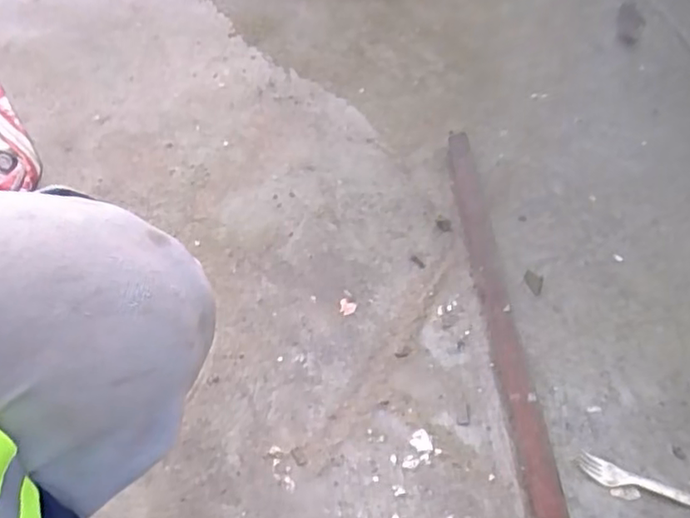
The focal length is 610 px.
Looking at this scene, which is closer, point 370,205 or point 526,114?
point 370,205

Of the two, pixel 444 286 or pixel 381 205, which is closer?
pixel 444 286

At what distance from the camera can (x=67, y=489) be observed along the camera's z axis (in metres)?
0.270

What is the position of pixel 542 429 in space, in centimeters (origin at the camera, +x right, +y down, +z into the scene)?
(19.9, 17.2, 62.9)

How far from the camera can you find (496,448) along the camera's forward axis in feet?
2.133

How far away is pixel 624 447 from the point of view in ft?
2.160

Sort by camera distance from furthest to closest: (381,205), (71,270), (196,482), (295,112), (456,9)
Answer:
(456,9) > (295,112) > (381,205) > (196,482) > (71,270)

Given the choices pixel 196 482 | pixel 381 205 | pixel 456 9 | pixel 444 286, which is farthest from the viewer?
pixel 456 9

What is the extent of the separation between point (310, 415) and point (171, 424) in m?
0.404

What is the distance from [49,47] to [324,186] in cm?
54.0

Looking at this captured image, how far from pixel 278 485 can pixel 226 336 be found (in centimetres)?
18.1

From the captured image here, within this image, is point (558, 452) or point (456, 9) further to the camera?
point (456, 9)

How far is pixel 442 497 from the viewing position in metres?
0.614

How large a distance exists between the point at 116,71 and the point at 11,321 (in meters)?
0.867

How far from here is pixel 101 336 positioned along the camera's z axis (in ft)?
0.773

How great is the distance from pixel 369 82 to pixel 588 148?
0.365 metres

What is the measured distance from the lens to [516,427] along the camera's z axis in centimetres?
65.4

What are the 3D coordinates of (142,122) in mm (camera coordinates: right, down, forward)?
(-305, -206, 914)

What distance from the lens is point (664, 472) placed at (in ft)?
2.114

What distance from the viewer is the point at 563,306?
30.18 inches

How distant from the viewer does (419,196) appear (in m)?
0.874

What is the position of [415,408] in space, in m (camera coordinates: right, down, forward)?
(0.076, 0.162, 0.671)

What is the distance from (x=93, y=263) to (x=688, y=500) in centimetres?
62.7
